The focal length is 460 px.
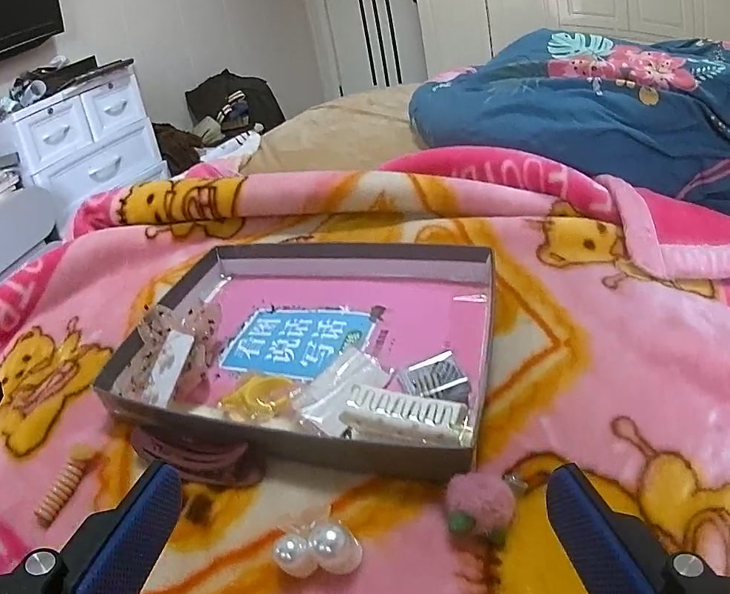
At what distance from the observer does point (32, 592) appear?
0.050m

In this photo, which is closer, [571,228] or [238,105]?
[571,228]

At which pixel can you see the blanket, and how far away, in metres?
(701, 374), 0.272 metres

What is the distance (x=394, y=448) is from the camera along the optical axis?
24.6cm

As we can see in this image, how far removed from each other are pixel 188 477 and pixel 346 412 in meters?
0.123

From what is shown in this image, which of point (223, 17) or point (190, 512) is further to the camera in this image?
point (223, 17)

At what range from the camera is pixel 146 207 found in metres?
0.592

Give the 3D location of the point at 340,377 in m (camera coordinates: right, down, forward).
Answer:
(-0.018, 0.057, 0.317)

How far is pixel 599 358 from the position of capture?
0.313m

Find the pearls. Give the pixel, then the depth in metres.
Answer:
(317, 552), 0.201 metres

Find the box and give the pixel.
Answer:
[483, 330]

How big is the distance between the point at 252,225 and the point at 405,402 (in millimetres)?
413

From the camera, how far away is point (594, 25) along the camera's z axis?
6.340 ft

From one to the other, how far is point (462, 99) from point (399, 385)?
0.536 meters

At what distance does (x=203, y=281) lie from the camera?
0.473 m

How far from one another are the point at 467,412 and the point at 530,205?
330 millimetres

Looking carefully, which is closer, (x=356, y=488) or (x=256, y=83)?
(x=356, y=488)

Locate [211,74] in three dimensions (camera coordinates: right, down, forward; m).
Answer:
(-0.855, -1.278, 2.250)

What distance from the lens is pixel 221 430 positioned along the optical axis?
0.917 feet

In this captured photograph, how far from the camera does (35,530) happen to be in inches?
9.46
